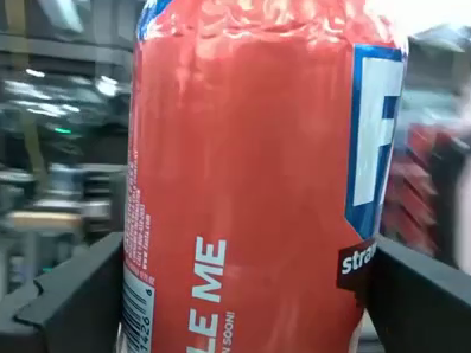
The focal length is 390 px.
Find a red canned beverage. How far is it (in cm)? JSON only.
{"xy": [271, 49], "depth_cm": 7.1}
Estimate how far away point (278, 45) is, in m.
0.07
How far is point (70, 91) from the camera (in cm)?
349.0
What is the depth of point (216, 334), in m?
0.08
